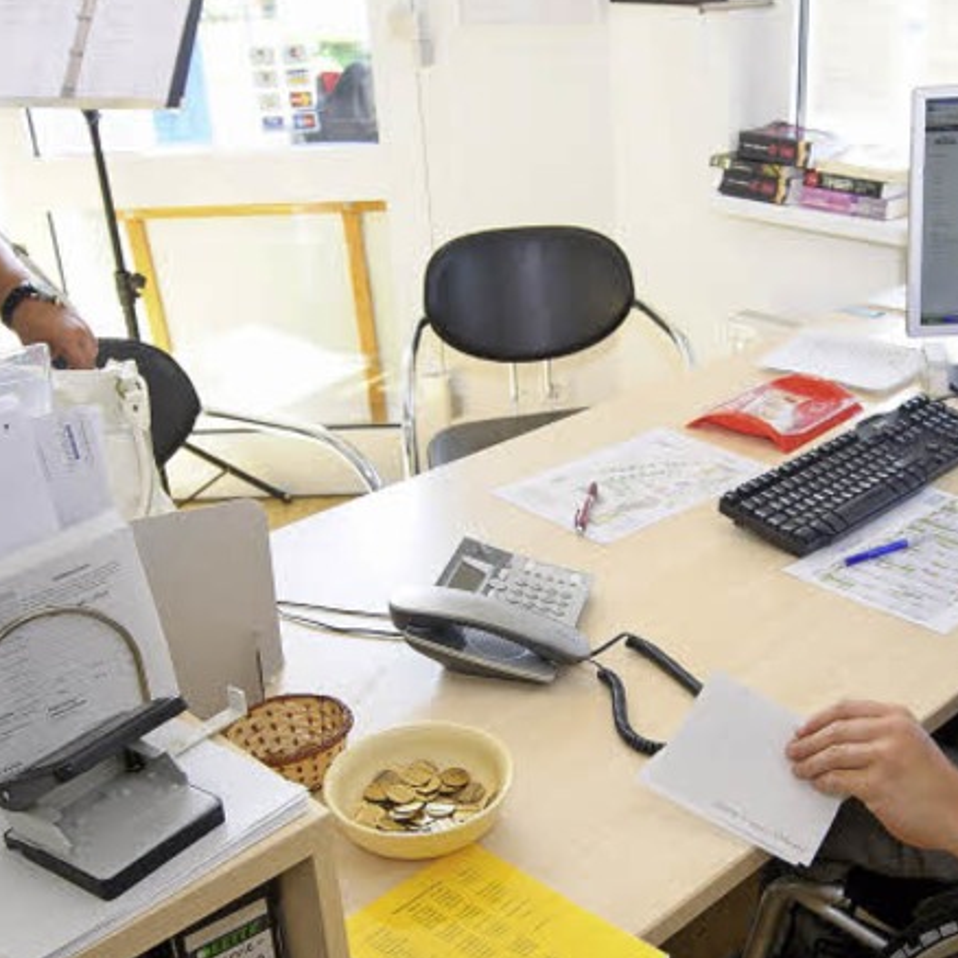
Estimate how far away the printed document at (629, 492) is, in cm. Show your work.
Edge pixels: (496, 492), (765, 465)
Physical size: about 37.4 cm
Apparent size = sqrt((765 - 496)^2 + (492 - 465)^2) = 270 px
Focal length: about 1350 px
Depth = focal length * physical size / apparent size = 1350 * 37.4 / 270 = 187.0 cm
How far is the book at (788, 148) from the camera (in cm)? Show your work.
Edge pixels: (738, 132), (832, 146)
Physical size: about 21.3 cm
Apparent size = sqrt((832 - 738)^2 + (146 - 132)^2) = 95 px
Depth = focal length * physical size / apparent size = 1350 * 21.3 / 95 = 302.7 cm
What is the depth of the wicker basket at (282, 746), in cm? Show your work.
Edge pixels: (225, 728), (322, 785)
Physical size: about 10.8 cm
Apparent size = sqrt((322 - 225)^2 + (785 - 728)^2) = 113 px
Depth = focal length * physical size / apparent size = 1350 * 10.8 / 113 = 129.0 cm
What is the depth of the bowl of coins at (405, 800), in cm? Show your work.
Edge pixels: (322, 790), (509, 790)
Physical size: about 16.8 cm
Apparent size = 509 - 322 = 187 px
Depth = focal length * physical size / apparent size = 1350 * 16.8 / 187 = 121.3 cm
